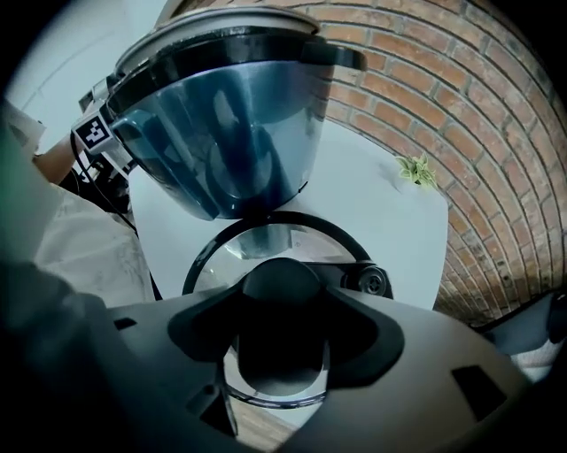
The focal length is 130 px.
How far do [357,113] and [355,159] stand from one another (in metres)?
0.17

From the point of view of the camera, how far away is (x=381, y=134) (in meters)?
0.29

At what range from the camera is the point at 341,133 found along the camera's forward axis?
1.064ft

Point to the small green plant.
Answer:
(415, 169)

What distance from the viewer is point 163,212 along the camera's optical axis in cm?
21.4

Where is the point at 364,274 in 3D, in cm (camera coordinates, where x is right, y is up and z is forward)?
(7.5, -4.8, 11.1)

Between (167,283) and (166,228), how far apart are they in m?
0.10

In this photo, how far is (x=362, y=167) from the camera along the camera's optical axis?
10.23 inches

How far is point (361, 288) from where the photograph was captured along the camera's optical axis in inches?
4.28

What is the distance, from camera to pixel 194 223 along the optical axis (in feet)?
0.67

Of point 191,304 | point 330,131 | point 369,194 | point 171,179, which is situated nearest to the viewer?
point 191,304

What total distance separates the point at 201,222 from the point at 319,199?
0.20 m

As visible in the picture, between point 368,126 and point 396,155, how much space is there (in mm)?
115

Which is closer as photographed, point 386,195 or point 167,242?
point 167,242

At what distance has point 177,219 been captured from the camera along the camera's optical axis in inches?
8.15

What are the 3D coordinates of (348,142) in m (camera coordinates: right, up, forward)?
(0.167, 0.217, 0.304)

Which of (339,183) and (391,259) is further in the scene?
(339,183)

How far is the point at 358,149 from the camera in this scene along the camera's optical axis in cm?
29.1
